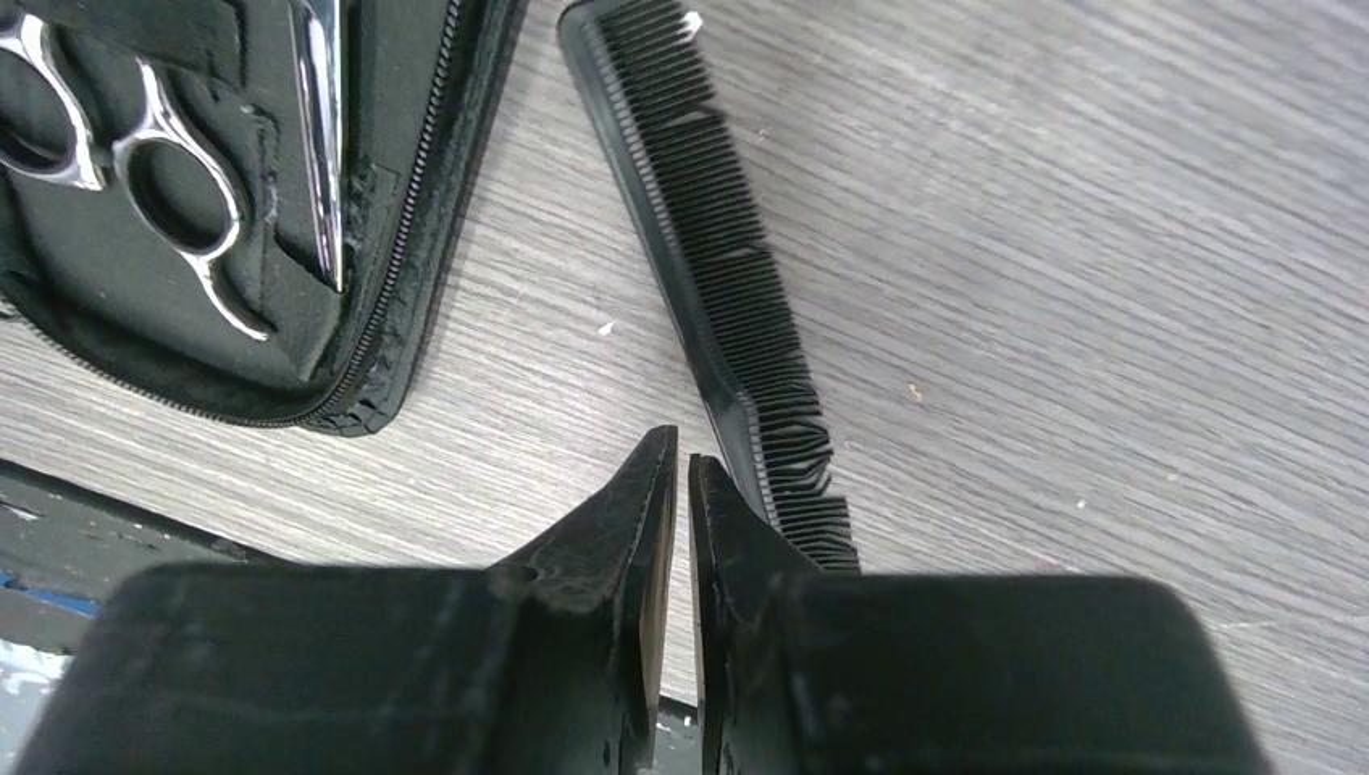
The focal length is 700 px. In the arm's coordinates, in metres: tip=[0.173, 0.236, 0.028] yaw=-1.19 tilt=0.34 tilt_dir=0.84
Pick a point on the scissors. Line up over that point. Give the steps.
Scissors: pixel (73, 170)
Spot straight below the gripper: (687, 420)
Offset right in the image ≈ -0.120 m
Offset up in the image ≈ 0.057 m
Image right, in the arm's axes = (cos(yaw), sin(yaw)) = (cos(-1.19), sin(-1.19)) = (0.372, -0.928)
Image up, in the arm's axes = (-sin(yaw), cos(yaw)) = (0.928, 0.372)
Move = offset right × image right + offset up × image up = -0.120 × (0.372, -0.928) + 0.057 × (0.928, 0.372) = (0.008, 0.133) m
Goal = tip + move = (0.173, 0.236) + (0.008, 0.133) = (0.181, 0.369) m
Length of the move = √(0.008² + 0.133²) = 0.133 m
Lined up before the move (within 0.02 m)? 0.133 ≥ 0.02, so no
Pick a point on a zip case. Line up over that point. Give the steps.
Zip case: pixel (178, 278)
Spot straight below the gripper: (687, 420)
Offset right in the image ≈ -0.114 m
Offset up in the image ≈ 0.032 m
Image right, in the arm's axes = (cos(yaw), sin(yaw)) = (cos(-1.19), sin(-1.19)) = (0.372, -0.928)
Image up, in the arm's axes = (-sin(yaw), cos(yaw)) = (0.928, 0.372)
Move = offset right × image right + offset up × image up = -0.114 × (0.372, -0.928) + 0.032 × (0.928, 0.372) = (-0.013, 0.118) m
Goal = tip + move = (0.173, 0.236) + (-0.013, 0.118) = (0.160, 0.354) m
Length of the move = √((-0.013)² + 0.118²) = 0.119 m
Lined up before the move (within 0.02 m)? 0.119 ≥ 0.02, so no
